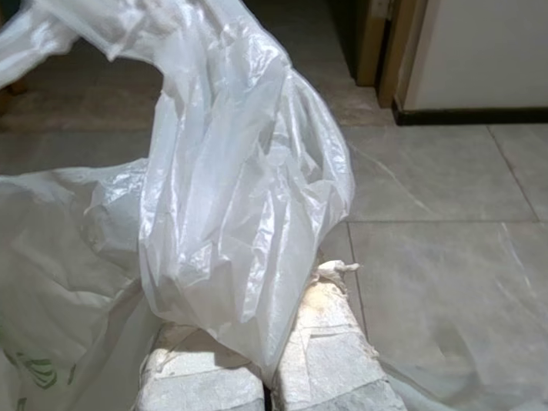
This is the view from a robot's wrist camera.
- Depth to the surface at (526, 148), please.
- It's roughly 1.36 meters from the lens.
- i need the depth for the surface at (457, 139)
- The depth is 1.39 meters.
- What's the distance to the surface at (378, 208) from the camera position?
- Depth: 1.19 meters.
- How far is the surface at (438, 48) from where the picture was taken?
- Approximately 1.28 meters.
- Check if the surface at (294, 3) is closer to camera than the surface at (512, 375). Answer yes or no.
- No.
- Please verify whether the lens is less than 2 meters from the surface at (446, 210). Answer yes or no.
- Yes.
